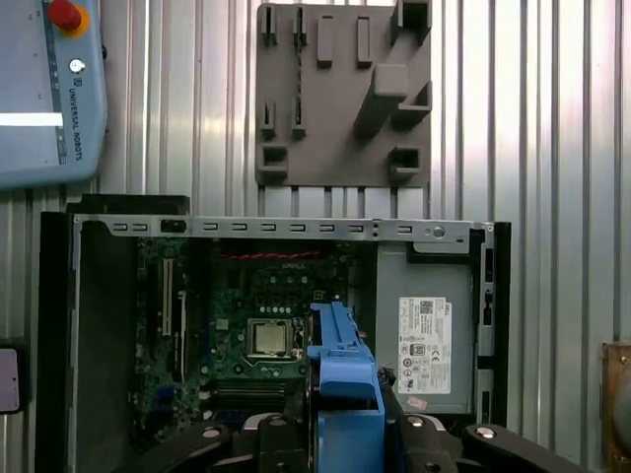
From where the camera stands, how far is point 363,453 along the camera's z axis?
123mm

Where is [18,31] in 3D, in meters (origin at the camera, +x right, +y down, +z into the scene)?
(-0.325, -0.232, 0.425)

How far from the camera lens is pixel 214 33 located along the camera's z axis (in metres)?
0.466

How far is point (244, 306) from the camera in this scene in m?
0.450

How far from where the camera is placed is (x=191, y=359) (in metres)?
0.390

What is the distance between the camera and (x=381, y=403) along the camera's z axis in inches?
5.08

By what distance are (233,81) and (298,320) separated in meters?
0.294

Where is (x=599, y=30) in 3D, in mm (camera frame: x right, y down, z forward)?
(352, -261, 477)

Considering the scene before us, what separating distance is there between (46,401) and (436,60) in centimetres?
52.1

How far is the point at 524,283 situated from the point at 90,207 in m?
0.469

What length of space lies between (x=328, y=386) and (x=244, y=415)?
1.156 ft

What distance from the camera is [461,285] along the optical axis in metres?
0.312

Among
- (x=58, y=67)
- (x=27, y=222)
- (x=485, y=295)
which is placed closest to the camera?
(x=485, y=295)

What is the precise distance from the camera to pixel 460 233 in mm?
300

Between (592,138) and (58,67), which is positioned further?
(592,138)

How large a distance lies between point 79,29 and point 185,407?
437mm

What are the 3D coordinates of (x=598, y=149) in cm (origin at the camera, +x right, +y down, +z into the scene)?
(34.9, -11.4, 47.4)

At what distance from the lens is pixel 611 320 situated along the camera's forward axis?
1.556ft

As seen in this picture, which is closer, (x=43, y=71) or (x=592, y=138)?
(x=43, y=71)

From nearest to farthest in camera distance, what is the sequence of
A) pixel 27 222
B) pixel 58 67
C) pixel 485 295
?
1. pixel 485 295
2. pixel 58 67
3. pixel 27 222

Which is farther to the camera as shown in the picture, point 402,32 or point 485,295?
point 402,32

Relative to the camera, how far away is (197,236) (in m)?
0.292

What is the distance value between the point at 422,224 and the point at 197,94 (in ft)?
1.052
